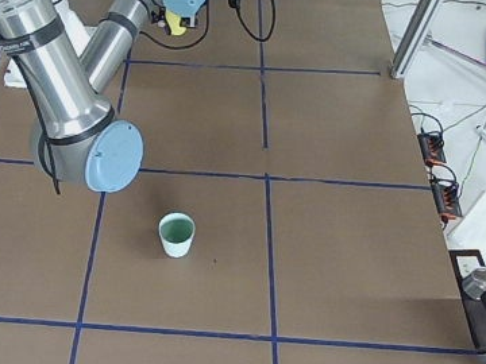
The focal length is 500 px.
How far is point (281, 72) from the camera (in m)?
1.458
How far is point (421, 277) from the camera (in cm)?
108.5
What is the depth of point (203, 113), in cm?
135.8
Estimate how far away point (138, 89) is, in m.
1.410
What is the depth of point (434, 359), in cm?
98.3
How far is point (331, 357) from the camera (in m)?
0.985
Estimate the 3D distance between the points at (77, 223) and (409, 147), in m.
0.869
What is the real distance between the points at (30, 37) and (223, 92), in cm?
80.4
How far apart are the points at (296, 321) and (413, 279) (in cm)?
28.4
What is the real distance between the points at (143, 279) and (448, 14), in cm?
150.6
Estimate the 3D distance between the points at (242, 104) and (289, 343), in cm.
66.2
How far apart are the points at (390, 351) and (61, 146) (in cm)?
75.4
